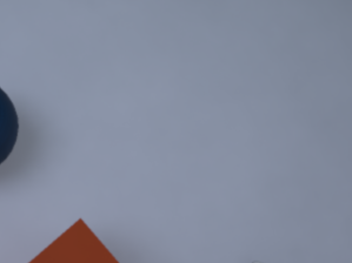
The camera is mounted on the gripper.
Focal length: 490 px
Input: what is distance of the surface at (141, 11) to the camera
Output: 35.4 cm from the camera.
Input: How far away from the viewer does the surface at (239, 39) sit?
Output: Looks like 37.8 cm.
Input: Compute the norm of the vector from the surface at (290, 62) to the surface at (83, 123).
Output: roughly 17.5 cm
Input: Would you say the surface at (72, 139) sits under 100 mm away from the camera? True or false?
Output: false
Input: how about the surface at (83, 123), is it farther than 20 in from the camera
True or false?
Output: false
